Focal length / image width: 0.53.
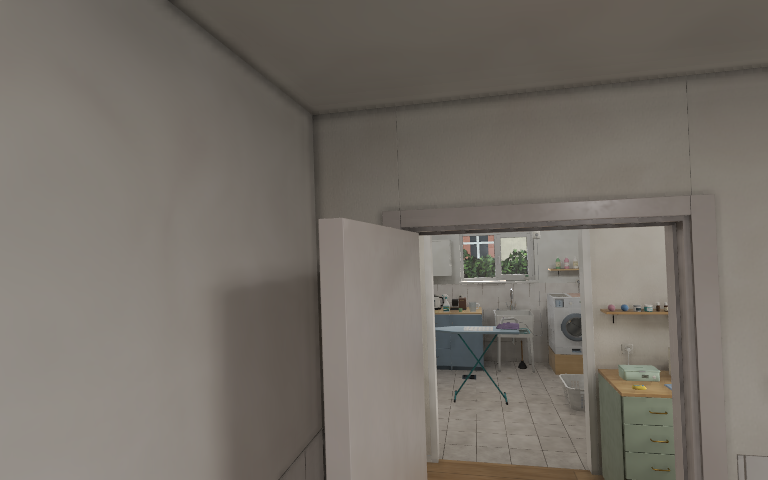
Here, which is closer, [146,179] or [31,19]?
[31,19]

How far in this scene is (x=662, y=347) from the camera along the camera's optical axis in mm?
3407

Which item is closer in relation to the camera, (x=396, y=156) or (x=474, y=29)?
(x=474, y=29)

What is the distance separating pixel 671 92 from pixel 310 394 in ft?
4.923

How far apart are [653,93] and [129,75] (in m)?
1.405

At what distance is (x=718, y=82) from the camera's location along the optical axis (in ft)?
4.131

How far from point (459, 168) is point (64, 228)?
111.2cm

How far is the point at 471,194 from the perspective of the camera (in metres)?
1.410

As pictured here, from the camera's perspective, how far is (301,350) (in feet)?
4.475

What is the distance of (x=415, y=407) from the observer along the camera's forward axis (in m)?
1.230

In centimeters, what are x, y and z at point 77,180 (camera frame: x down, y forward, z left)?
(-8.7, 61.3, 44.8)

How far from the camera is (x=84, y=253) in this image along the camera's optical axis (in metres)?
0.620

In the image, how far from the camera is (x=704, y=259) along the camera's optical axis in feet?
4.100

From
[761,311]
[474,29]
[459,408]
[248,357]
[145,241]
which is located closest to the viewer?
[145,241]

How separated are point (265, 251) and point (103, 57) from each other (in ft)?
1.960

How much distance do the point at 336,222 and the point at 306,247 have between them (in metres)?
0.839

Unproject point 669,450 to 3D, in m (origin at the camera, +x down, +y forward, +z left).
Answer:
(1.443, 2.874, -1.957)

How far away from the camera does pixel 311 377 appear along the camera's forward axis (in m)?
1.437

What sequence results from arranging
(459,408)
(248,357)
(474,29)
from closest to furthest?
(474,29)
(248,357)
(459,408)

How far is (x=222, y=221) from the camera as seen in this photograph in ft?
3.158

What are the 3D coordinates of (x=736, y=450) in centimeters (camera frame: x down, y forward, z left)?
(62.2, 123.9, -104.2)

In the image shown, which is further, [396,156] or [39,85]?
[396,156]

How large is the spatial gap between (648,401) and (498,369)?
3625 millimetres
